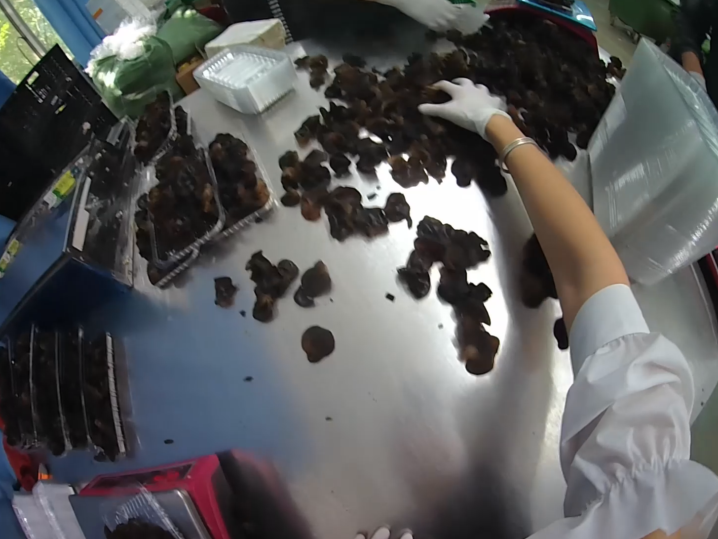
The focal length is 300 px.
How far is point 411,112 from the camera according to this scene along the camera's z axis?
1.362ft

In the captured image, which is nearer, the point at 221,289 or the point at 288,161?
the point at 221,289

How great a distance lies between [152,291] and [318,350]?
0.993 ft

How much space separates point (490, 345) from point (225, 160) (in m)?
0.441

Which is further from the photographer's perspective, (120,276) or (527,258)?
(120,276)

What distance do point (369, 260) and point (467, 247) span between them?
0.117m

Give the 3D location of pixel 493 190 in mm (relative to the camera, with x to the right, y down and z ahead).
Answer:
(182, -107, 372)

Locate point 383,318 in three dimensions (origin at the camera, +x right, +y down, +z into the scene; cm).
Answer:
(2.8, 5.4, 33.7)

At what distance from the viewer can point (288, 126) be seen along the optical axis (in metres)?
0.530

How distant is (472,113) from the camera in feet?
1.120

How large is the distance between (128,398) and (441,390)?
0.468m

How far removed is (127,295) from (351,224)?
15.92 inches

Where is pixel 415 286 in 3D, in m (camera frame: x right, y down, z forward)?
(0.063, 0.019, 0.335)

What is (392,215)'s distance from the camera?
373 mm

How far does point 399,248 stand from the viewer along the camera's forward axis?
367mm

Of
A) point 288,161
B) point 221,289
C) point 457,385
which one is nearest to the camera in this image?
point 457,385

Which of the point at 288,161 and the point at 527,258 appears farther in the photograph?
the point at 288,161

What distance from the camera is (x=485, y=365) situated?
11.55 inches

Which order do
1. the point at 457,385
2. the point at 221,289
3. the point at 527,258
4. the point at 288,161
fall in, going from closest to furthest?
the point at 457,385, the point at 527,258, the point at 221,289, the point at 288,161

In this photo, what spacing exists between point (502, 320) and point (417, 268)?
0.126m

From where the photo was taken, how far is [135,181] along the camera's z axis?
498 millimetres

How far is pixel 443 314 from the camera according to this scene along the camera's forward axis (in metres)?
0.327

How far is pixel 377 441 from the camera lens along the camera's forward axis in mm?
292
